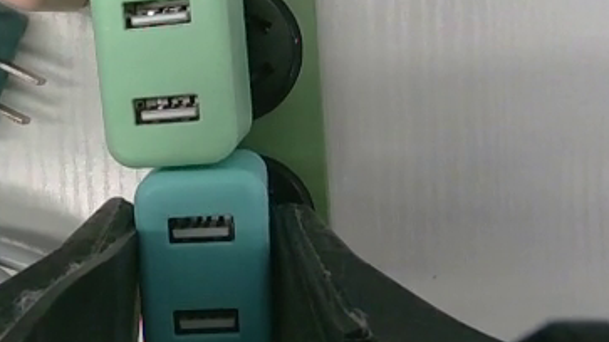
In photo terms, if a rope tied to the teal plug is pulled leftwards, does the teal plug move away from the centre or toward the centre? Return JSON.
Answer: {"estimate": "away from the centre"}
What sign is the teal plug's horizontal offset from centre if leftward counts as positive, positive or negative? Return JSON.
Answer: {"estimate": "positive"}
